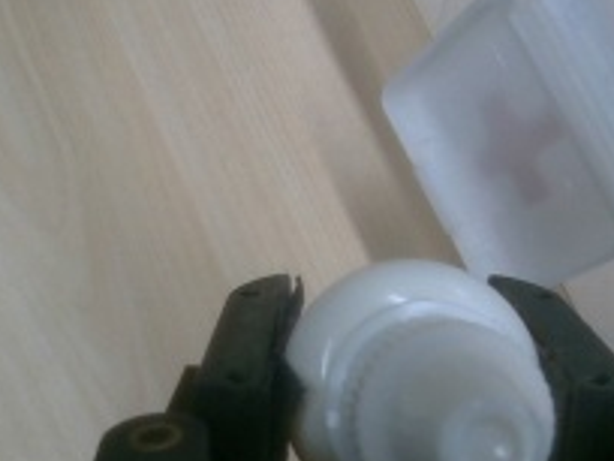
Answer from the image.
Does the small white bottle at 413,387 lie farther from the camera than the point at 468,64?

No.

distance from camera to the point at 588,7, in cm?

Maybe 13.5 centimeters.

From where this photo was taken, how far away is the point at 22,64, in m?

Somewhere near 0.244 meters.

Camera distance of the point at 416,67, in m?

It's 0.177 meters away.

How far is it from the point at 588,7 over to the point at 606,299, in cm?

Looks like 12.2 centimeters.

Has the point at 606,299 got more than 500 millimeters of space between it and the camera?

No.

